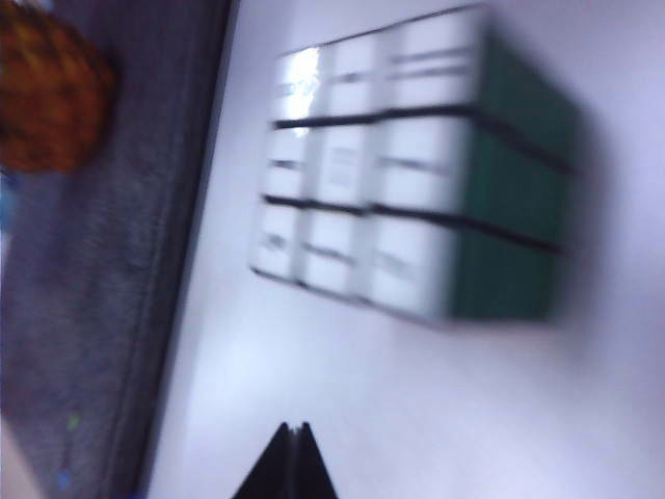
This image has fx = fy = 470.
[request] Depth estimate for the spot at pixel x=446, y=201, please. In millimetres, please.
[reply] Somewhere near 87 millimetres.
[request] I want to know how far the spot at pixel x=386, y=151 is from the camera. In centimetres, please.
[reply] It's roughly 9.8 centimetres from the lens.
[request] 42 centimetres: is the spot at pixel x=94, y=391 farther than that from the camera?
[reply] No.
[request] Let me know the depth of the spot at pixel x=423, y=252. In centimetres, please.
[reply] Looks like 8.8 centimetres.
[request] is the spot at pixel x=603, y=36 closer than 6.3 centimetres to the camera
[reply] No.
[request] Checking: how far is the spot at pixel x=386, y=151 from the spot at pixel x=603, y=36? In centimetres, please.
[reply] My estimate is 7.5 centimetres.
